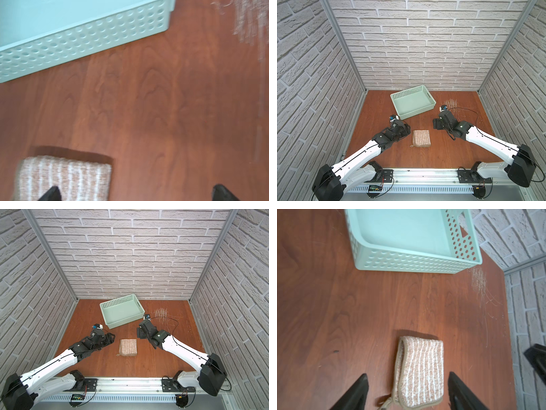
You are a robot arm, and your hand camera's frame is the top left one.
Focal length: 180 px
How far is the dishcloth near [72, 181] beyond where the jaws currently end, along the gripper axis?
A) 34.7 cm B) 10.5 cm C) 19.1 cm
B) 10.5 cm
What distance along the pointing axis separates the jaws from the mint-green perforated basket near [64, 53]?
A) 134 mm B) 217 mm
B) 217 mm
